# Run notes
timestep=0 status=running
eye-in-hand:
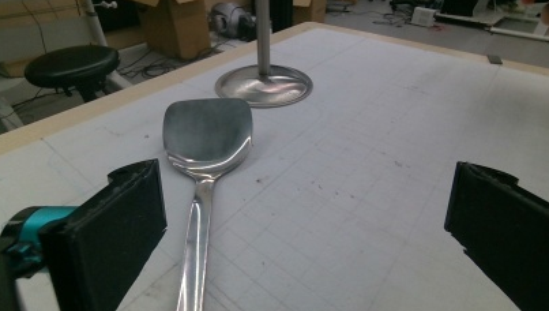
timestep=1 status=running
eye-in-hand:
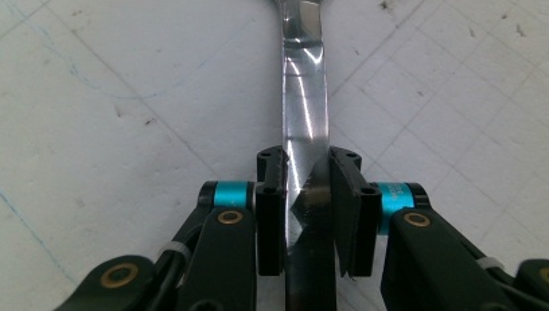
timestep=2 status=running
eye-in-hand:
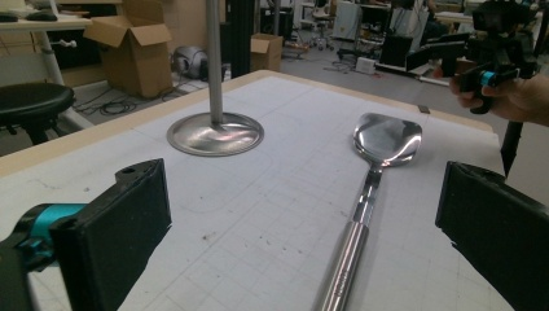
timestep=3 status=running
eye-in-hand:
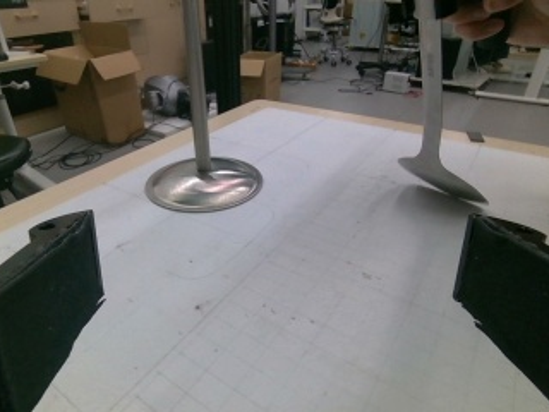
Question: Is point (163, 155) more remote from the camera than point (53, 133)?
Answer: nope

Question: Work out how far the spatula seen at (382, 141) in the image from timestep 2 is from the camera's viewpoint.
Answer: 0.43 meters

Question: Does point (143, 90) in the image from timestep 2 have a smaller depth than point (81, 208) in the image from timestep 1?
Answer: nope

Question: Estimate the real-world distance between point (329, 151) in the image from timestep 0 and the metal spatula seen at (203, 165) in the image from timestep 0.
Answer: 0.13 meters

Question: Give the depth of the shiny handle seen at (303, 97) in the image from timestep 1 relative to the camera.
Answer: 0.11 meters

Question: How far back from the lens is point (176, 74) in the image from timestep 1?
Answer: 0.12 meters

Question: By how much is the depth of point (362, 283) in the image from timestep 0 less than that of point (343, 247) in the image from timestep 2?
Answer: 0.05 meters

